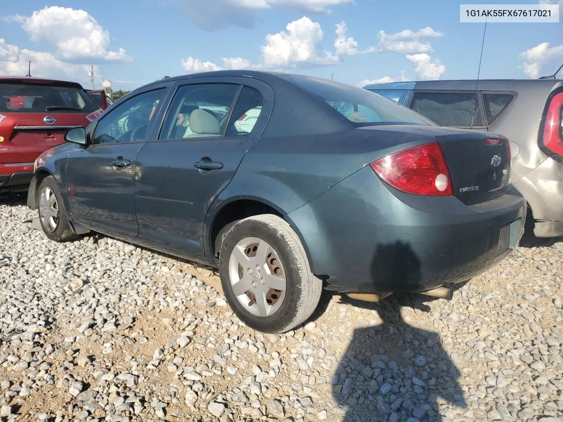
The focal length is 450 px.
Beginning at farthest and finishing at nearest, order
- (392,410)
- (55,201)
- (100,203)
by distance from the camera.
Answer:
(55,201)
(100,203)
(392,410)

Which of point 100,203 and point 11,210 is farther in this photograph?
point 11,210

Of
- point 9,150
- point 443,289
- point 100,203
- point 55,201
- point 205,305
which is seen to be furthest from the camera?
point 9,150

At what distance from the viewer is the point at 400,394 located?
235 centimetres

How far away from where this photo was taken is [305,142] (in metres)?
2.61

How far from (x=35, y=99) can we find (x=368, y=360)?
19.3ft

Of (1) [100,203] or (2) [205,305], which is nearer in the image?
(2) [205,305]

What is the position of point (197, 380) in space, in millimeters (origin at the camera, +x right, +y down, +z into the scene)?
(-460, 929, 2457)

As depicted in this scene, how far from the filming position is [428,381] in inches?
97.2

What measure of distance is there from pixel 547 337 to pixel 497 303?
19.9 inches

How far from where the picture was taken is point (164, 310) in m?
3.26

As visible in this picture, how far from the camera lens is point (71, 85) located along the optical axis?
6758 millimetres

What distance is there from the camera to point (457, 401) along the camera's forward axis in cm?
229

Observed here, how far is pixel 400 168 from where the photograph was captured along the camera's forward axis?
227 cm

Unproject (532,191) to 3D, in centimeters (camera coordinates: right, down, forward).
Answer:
(223, -17, 399)

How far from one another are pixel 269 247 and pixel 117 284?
167cm

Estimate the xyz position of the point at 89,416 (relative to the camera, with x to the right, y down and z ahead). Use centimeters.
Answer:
(-93, 99, 218)

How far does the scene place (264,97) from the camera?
2939mm

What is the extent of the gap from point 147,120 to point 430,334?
270cm

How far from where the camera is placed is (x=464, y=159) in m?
2.44

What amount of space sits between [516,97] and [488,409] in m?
3.16

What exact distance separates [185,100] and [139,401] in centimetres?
218

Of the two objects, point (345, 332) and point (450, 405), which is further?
point (345, 332)
